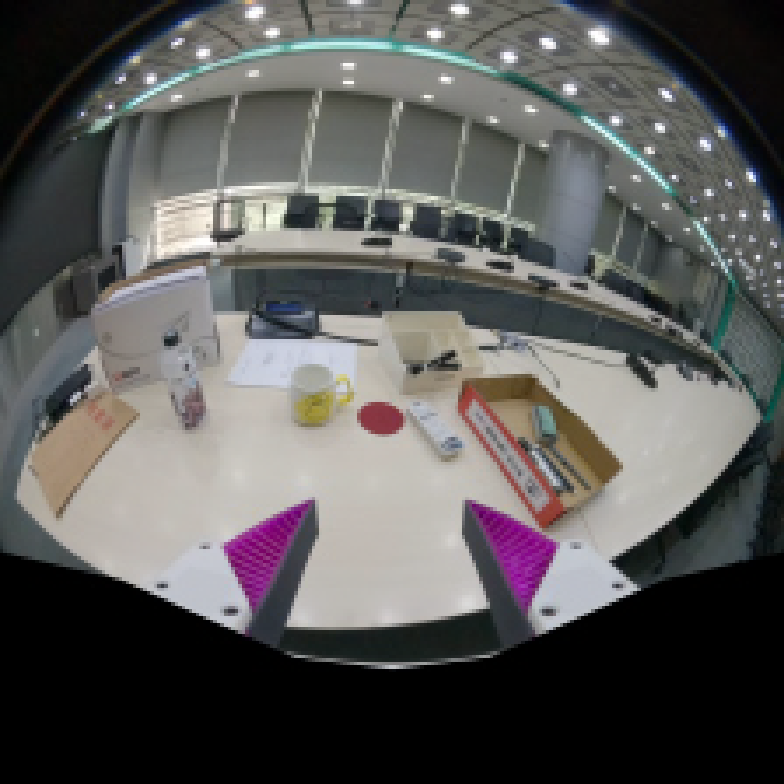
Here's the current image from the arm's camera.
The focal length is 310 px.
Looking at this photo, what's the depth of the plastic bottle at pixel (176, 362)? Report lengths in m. The camera sees the plastic bottle at pixel (176, 362) at a depth of 0.402 meters.
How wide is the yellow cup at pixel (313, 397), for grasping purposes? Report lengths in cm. A grasp on the yellow cup at pixel (313, 397) requires a jaw opening of about 9.6 centimeters.
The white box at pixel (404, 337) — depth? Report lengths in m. Along the camera's viewing axis, the white box at pixel (404, 337) is 0.724 meters out.
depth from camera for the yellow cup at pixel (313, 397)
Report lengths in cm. The depth of the yellow cup at pixel (313, 397) is 51.0 centimeters.
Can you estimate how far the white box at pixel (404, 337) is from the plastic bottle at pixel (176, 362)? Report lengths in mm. Straight-line distance, the plastic bottle at pixel (176, 362) to the white box at pixel (404, 337): 502 millimeters.
